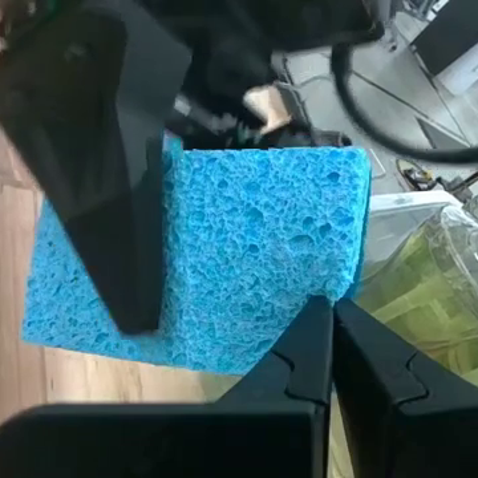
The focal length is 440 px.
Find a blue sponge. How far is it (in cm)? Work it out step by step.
Pixel: (264, 206)
Edges: (194, 367), (198, 151)
Apparent size = sqrt((198 - 194)^2 + (367 - 151)^2) = 216 px
Physical size ≈ 5.9 cm
Distance = focal length * physical size / apparent size = 440 * 5.9 / 216 = 12.0 cm
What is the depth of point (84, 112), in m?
0.12
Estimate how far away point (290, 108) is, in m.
0.63
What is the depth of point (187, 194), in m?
0.12
